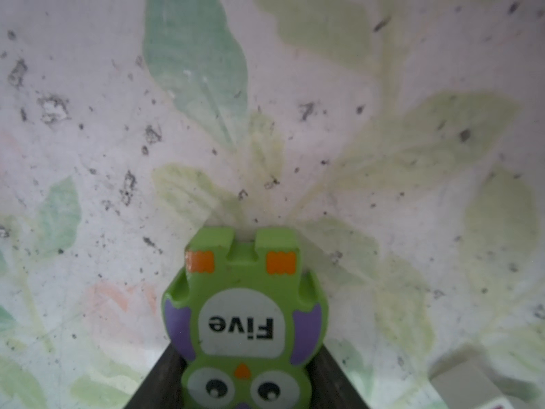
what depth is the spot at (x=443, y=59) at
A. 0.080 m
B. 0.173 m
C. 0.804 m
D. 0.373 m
A.
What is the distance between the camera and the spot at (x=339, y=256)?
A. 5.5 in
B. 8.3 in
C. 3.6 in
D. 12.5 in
C.
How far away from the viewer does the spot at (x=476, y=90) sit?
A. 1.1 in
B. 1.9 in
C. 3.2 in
C.
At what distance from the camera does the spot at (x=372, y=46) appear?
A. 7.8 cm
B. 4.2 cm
A.
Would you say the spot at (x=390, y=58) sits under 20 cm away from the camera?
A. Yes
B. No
A.
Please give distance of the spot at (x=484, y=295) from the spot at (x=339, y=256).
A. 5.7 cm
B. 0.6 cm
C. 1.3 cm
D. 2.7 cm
A.
